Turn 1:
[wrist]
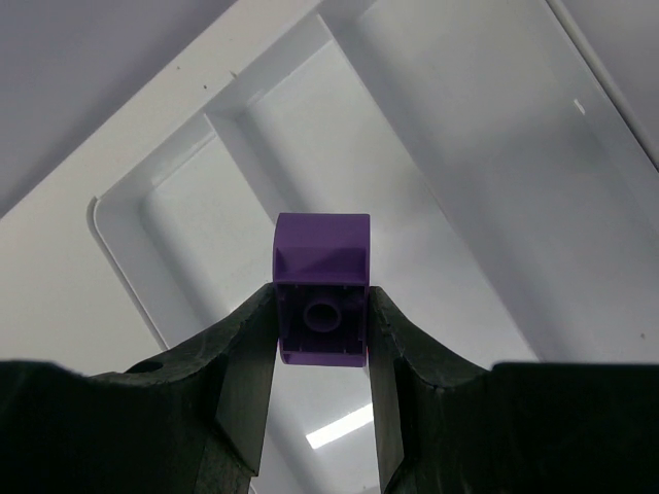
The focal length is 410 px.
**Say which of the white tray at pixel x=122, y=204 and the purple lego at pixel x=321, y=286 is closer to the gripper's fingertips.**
The purple lego is the closer one.

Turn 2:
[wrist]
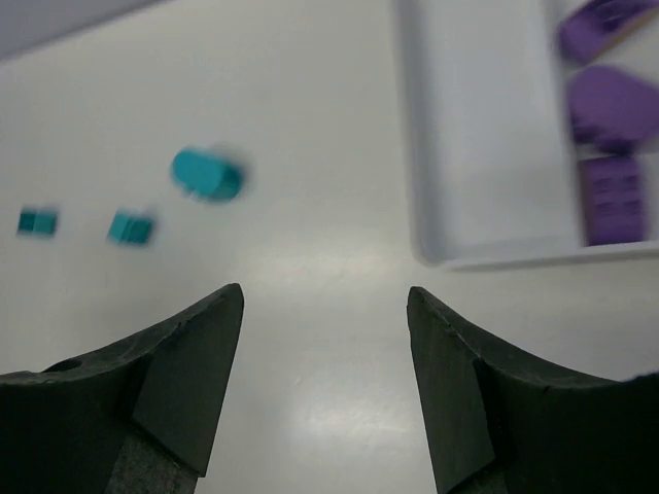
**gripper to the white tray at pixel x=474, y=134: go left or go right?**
Should be right.

